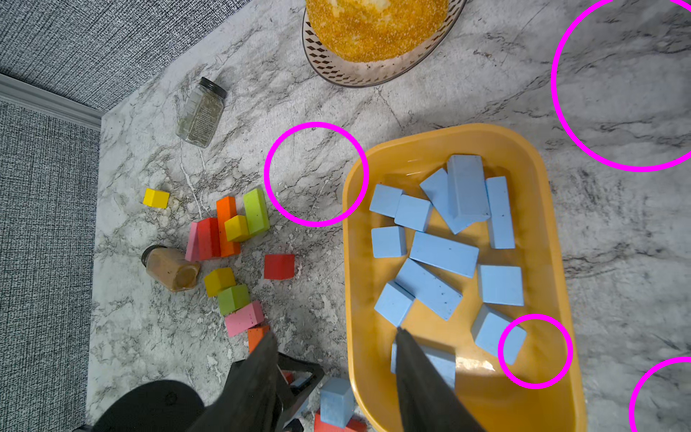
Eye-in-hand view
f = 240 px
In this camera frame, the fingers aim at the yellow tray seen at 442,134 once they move up.
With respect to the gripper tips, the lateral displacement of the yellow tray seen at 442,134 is 92 millimetres to the right.
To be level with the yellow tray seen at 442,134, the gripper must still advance 159 millimetres.
